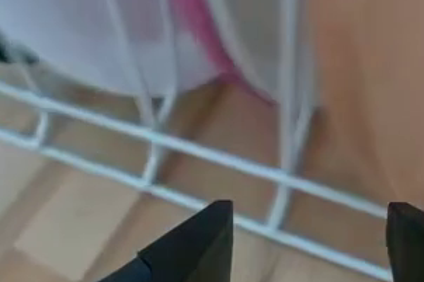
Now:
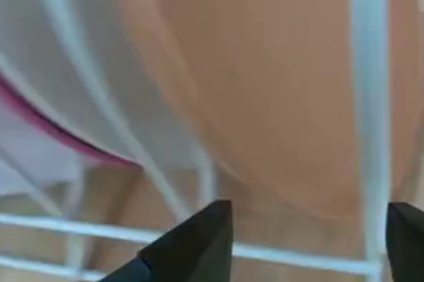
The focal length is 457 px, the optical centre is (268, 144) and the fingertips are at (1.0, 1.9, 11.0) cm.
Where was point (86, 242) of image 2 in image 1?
[162, 154]
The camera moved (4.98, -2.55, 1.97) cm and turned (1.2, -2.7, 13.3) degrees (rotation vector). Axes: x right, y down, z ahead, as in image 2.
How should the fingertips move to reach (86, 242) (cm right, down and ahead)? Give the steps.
Same point in image 1: (162, 154)
Lens distortion: small
Corrected for the turn = (162, 154) rotated by (-1.2, 2.7, -13.3) degrees = (190, 185)
Parallax in x = 190 - 86 = 104 px
Pixels from centre = 190 - 268 = -78 px
Depth = (focal length · move right - pixels from centre · move ahead) / parallax = (457 · 4.98 - (-78) · 1.97) / 104 = (2275.86 - (-153.66)) / 104 = 2429.52 / 104 = 23.4 cm
Right of the camera = (x - centre x) · depth / focal length = (86 - 268) · 23.4 / 457 = -9.3 cm
Down from the camera = (y - centre y) · depth / focal length = (242 - 144) · 23.4 / 457 = 5.0 cm
From the fingertips = (right, down, depth) - fingertips = (-9.3, 5.0, 23.4) - (1.0, 1.9, 11.0) = (-10.3, 3.1, 12.4) cm
Is that point where the fingertips would close? no
